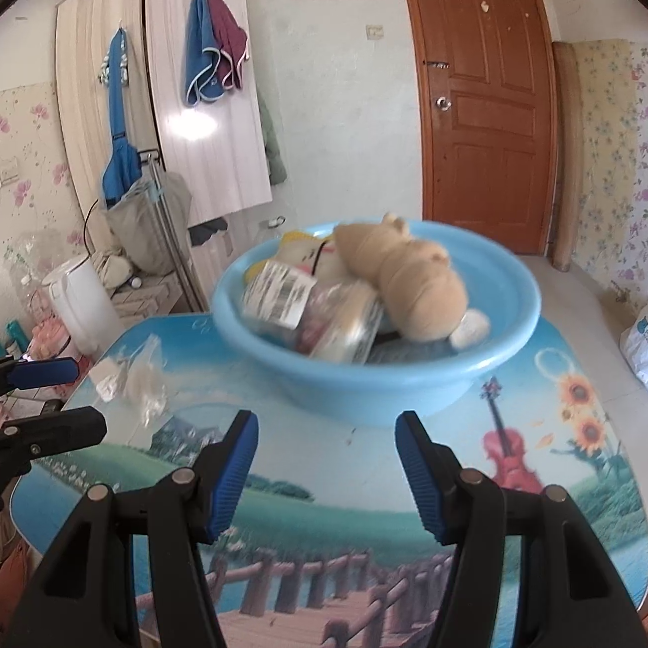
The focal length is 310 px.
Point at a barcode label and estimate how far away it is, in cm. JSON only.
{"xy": [276, 298], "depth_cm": 18.5}
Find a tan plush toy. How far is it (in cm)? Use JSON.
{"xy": [425, 300], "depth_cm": 14.8}
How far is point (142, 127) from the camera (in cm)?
62.2
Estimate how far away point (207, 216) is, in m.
0.909
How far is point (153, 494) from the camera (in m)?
0.065
